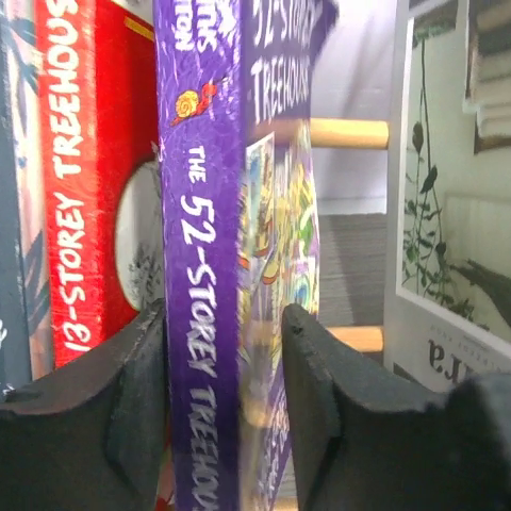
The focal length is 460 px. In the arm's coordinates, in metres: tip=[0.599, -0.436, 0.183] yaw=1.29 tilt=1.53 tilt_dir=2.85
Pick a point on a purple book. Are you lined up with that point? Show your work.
Purple book: pixel (238, 47)
Spot straight below the gripper: (226, 313)
Offset right in the picture ≈ -0.007 m (measured parallel to the ground, though from here the point appears right of the landing spot)
Offset up in the picture ≈ 0.015 m
Picture right, in the arm's axes = (cos(yaw), sin(yaw)) = (cos(1.29), sin(1.29)) = (0.277, 0.961)
Picture up, in the arm's axes = (-sin(yaw), cos(yaw)) = (-0.961, 0.277)
Move = offset right × picture right + offset up × picture up = -0.007 × (0.277, 0.961) + 0.015 × (-0.961, 0.277) = (-0.016, -0.003) m
New position = tip + move = (0.599, -0.436) + (-0.016, -0.003) = (0.583, -0.439) m
Length of the move = √((-0.016)² + (-0.003)²) = 0.016 m
Lined up (within 0.02 m)? 0.016 < 0.02, so yes
